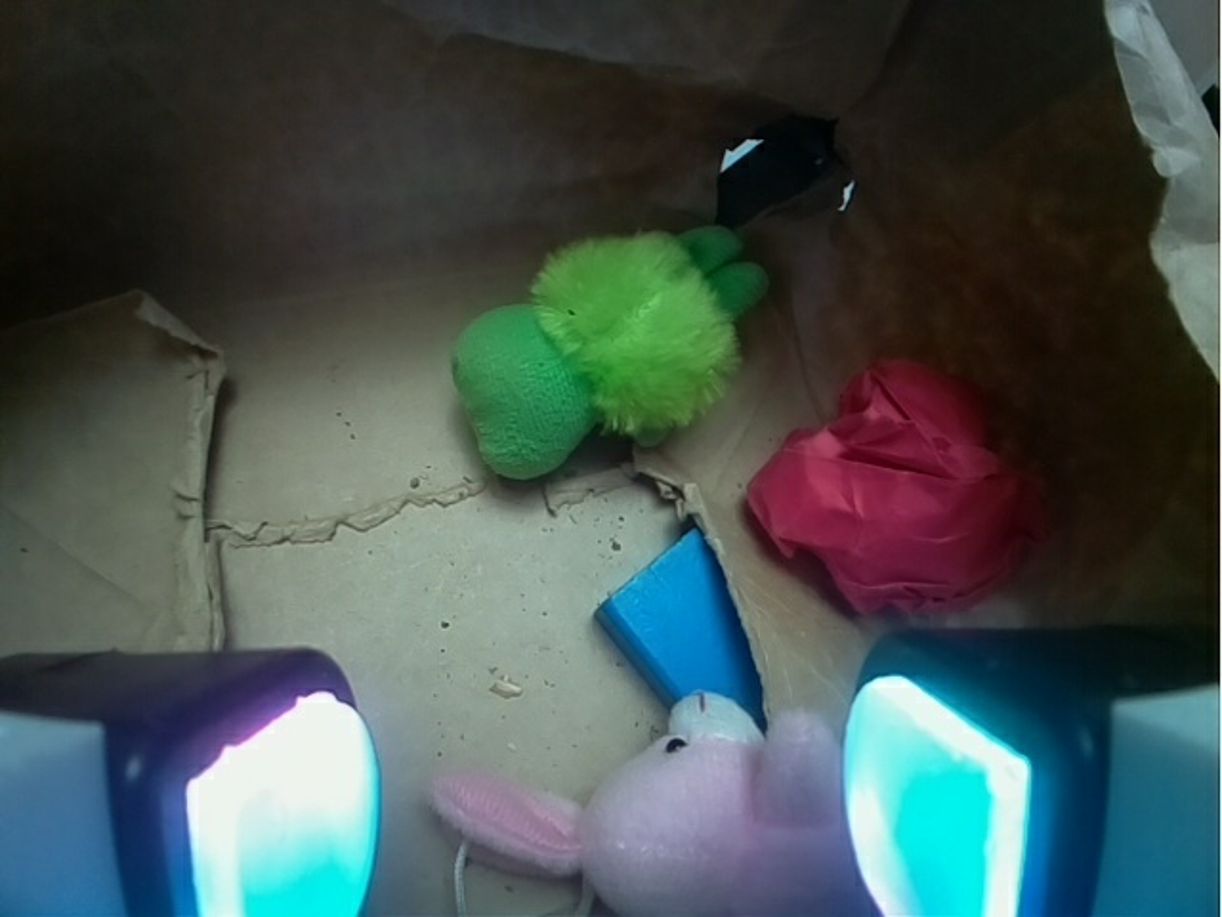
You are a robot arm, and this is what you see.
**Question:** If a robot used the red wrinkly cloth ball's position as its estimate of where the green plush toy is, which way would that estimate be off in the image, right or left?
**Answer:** right

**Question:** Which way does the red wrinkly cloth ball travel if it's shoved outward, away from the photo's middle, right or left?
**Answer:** right

